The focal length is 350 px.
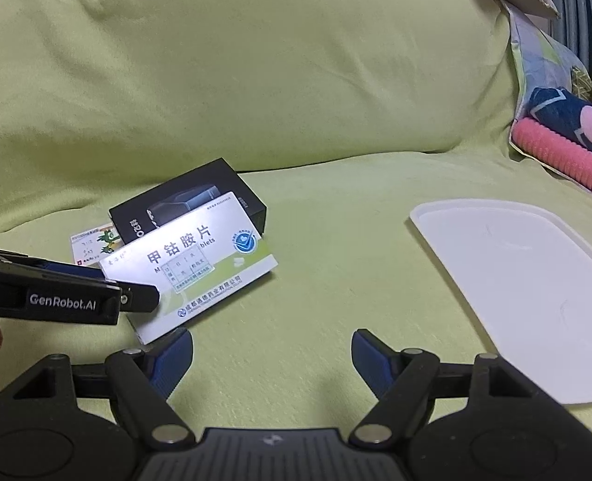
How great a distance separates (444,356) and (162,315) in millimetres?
192

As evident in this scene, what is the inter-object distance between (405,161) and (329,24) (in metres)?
0.275

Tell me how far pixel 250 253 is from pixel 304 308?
0.189 feet

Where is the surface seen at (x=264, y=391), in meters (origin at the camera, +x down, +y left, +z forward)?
(0.088, 0.018, 0.189)

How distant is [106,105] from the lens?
16.89 inches

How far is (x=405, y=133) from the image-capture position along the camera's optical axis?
25.32 inches

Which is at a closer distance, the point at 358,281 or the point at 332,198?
the point at 358,281

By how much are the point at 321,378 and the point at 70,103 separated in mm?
495

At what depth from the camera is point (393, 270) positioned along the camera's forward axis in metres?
0.289

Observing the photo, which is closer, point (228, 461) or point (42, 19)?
point (228, 461)

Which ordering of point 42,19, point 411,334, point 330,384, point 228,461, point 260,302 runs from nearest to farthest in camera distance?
point 228,461 → point 330,384 → point 411,334 → point 260,302 → point 42,19

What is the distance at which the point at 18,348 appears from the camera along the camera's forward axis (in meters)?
0.197

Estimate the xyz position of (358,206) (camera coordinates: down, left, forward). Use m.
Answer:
(-0.041, -0.074, 0.410)

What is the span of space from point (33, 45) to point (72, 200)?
0.269 metres

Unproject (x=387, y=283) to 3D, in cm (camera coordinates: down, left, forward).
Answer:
(3.4, -7.5, 27.4)

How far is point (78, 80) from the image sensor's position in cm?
39.9

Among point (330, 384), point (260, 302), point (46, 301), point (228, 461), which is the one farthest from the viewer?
point (260, 302)

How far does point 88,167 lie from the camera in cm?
46.3

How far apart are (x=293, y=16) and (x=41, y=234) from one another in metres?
0.500

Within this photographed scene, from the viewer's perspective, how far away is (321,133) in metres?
0.571

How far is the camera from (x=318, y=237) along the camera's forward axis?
34.4cm

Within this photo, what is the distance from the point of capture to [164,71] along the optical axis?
1.462 ft

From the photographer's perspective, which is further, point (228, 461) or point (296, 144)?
point (296, 144)
